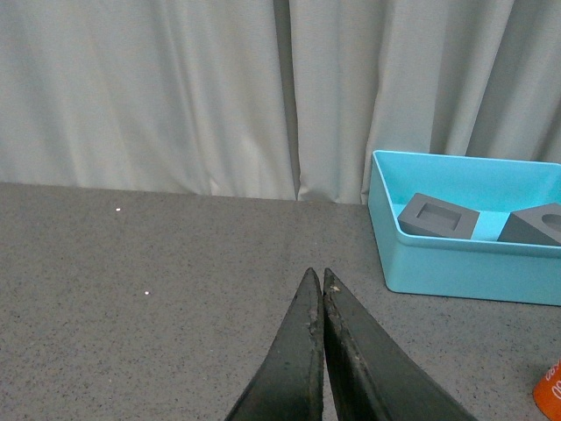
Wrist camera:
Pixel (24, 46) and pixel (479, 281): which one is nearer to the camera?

Pixel (479, 281)

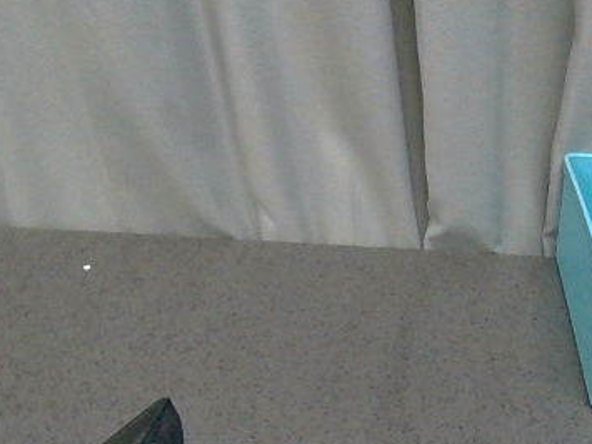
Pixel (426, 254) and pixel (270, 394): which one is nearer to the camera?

Pixel (270, 394)

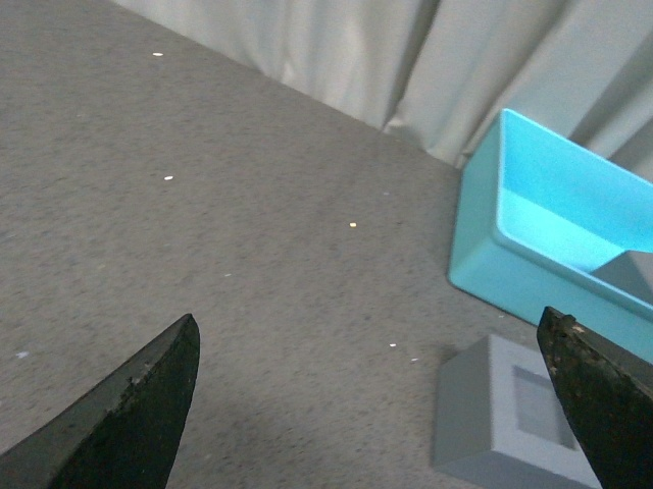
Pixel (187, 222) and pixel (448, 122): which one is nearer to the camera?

Pixel (187, 222)

